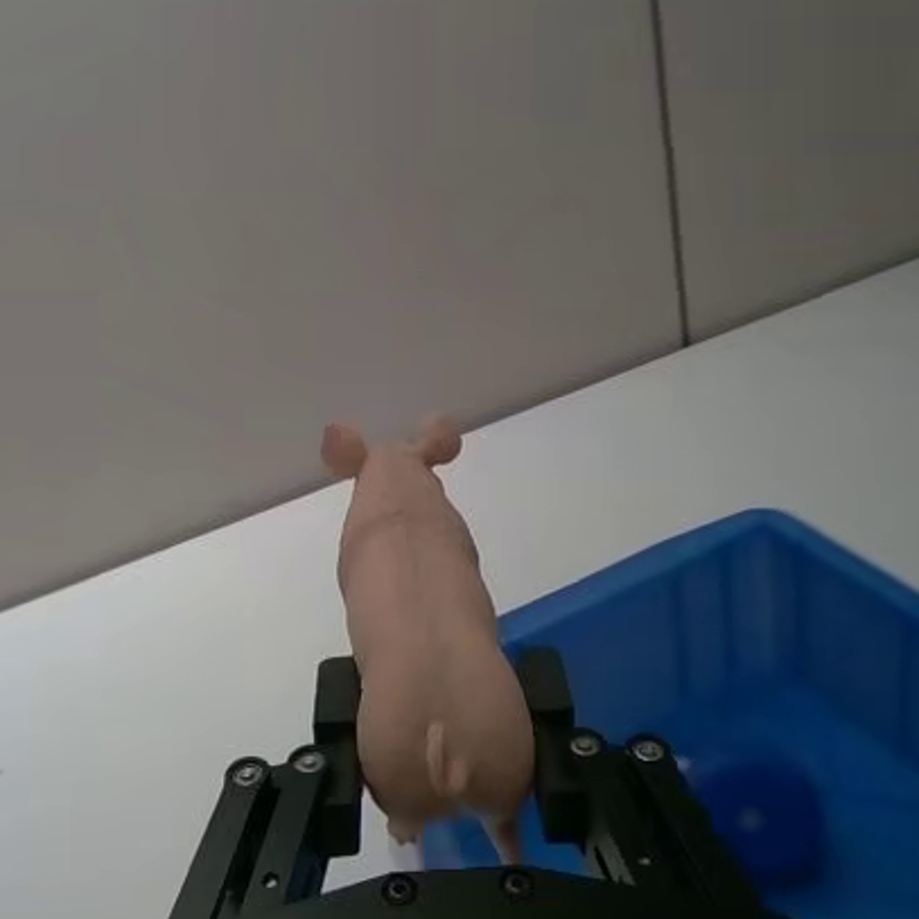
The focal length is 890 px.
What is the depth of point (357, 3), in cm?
48.7
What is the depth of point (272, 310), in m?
0.524
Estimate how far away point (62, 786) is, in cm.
37.8
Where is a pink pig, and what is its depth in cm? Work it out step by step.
Position in the image: (445, 732)
Opposite edges: (353, 651), (496, 634)
Size in pixels = √((496 - 353)² + (651 - 634)²) = 144 px
True size ≈ 2.6 cm
Depth = focal length · true size / size in pixels = 890 · 2.6 / 144 = 16.1 cm
